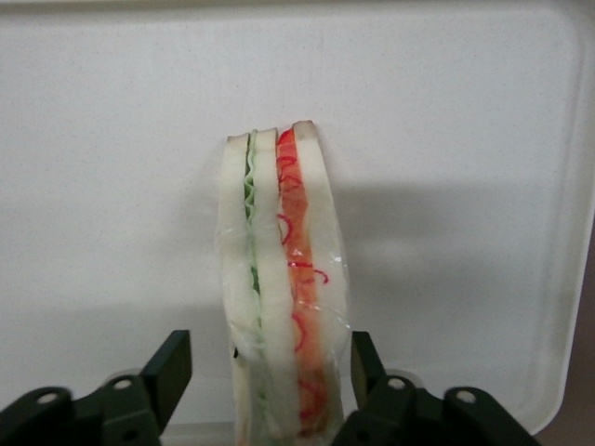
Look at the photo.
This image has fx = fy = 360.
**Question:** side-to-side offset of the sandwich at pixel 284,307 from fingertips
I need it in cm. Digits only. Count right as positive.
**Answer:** 0.6

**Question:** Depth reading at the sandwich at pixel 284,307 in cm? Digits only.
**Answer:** 13.2

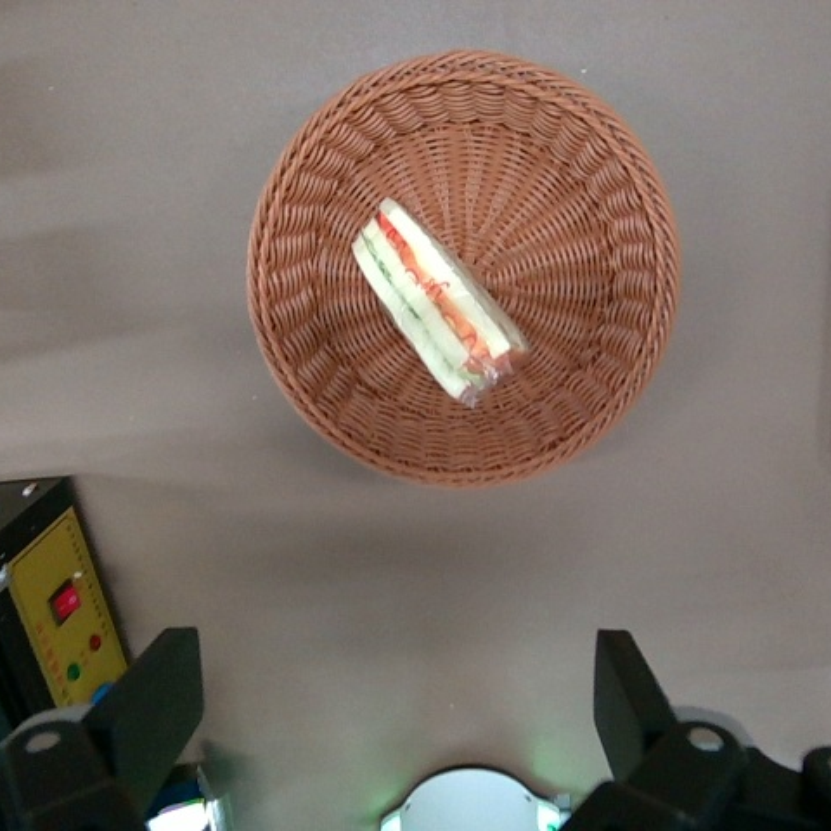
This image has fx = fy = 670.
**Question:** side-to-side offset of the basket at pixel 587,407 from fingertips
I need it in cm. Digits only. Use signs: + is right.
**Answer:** 11.5

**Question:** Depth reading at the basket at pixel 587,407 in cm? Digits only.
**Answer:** 50.2

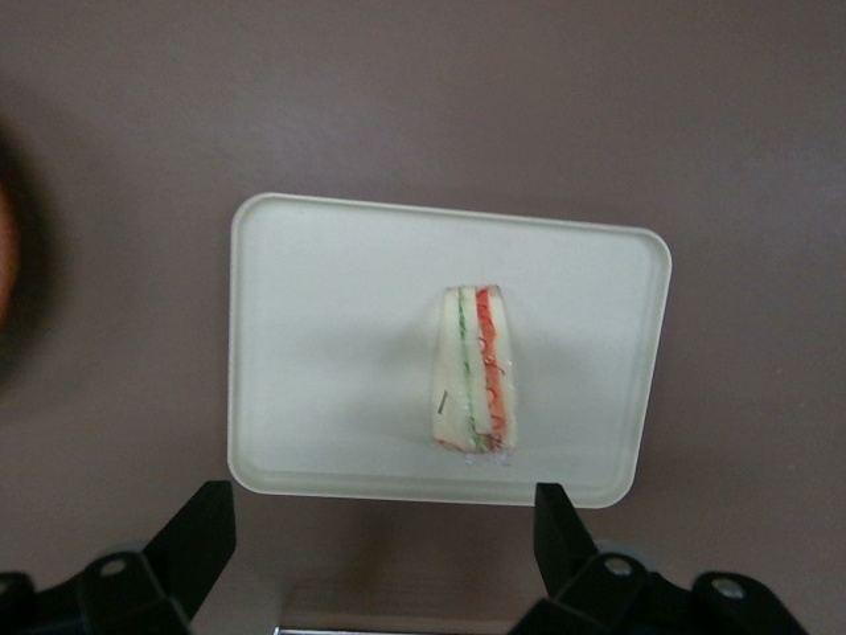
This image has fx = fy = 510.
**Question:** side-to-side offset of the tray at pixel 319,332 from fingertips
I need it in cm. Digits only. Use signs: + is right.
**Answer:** -8.0

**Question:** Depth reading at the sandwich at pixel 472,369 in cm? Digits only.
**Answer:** 40.0

